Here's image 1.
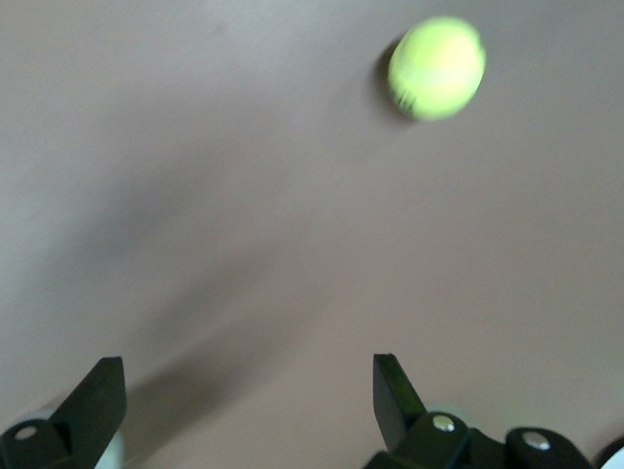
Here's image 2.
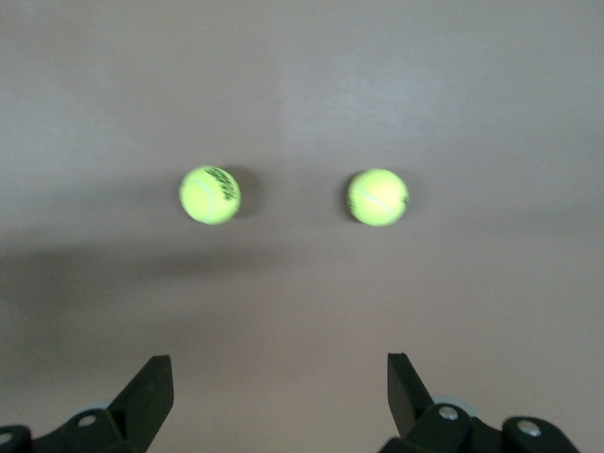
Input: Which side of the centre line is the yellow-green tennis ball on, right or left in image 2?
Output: left
